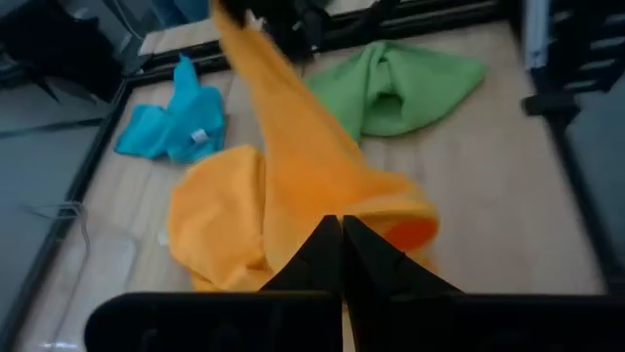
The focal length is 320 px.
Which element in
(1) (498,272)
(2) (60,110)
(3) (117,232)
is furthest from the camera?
(2) (60,110)

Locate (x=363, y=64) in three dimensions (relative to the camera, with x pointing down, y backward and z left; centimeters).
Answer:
(-16.2, -44.6, -6.9)

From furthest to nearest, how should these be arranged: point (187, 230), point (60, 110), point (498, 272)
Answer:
point (60, 110), point (187, 230), point (498, 272)

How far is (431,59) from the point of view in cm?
46.0

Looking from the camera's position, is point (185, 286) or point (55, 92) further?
point (55, 92)

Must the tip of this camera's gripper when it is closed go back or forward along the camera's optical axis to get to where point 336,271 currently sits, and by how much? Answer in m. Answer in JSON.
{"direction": "back", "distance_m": 0.043}

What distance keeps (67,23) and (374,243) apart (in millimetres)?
2841

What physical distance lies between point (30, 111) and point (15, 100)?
0.321 m

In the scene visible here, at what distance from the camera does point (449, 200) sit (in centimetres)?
36.7

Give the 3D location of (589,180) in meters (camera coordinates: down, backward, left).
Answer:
(0.002, -0.335, -0.294)

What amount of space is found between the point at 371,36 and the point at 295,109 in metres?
0.425

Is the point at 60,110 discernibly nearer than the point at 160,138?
No

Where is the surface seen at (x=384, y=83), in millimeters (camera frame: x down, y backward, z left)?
(-131, -434, -95)

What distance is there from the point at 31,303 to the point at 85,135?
219.5cm

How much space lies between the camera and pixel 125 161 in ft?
1.824

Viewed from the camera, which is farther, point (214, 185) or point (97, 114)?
point (97, 114)

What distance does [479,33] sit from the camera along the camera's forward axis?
0.475 metres

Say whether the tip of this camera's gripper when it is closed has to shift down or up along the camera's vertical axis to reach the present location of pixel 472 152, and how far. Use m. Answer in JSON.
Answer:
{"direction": "up", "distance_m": 0.052}

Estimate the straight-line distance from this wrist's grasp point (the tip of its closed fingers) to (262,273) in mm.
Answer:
277

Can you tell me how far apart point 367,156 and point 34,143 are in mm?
2898

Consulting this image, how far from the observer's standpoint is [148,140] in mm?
534

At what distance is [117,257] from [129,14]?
2911 mm

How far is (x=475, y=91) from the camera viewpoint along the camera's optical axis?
428 mm

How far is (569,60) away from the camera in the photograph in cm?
43.4

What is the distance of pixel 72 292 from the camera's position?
448 mm

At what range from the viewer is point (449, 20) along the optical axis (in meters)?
0.491

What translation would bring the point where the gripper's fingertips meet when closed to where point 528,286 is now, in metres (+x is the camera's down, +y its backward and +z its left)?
(0.085, -0.196, -0.198)
